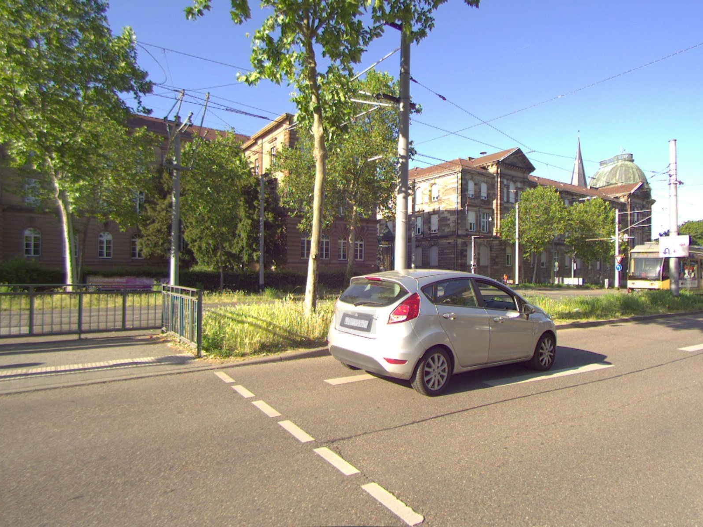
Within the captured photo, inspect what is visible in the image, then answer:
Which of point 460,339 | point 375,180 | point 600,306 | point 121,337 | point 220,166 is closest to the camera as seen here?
point 460,339

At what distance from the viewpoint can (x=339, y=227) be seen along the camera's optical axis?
46454 mm

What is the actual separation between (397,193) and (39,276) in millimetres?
22760

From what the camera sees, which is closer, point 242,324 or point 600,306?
point 242,324

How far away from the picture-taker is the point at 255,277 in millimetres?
30674

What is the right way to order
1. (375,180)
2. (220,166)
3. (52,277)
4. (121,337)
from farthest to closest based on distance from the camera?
(375,180), (220,166), (52,277), (121,337)

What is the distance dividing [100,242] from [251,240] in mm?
21723

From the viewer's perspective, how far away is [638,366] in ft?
22.3

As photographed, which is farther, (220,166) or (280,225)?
(280,225)

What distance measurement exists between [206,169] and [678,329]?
25.5 metres

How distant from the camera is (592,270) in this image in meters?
77.9

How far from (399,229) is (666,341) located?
6.23m

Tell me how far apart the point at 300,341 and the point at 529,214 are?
5426 cm

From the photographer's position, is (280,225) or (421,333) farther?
(280,225)

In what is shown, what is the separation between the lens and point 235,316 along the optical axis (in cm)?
859

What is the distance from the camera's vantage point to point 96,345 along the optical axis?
7.29m

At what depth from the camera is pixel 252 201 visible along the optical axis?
40.2m

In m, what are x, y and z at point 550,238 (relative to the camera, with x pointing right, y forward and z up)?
(27.08, 58.43, 3.22)

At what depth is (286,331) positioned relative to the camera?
25.9 feet

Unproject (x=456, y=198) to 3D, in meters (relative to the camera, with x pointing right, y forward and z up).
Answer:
(14.37, 58.82, 8.54)

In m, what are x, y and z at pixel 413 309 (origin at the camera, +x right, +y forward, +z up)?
(0.71, 4.96, -0.51)

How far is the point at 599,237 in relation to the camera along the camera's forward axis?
196 ft

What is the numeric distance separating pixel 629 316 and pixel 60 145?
1972 centimetres
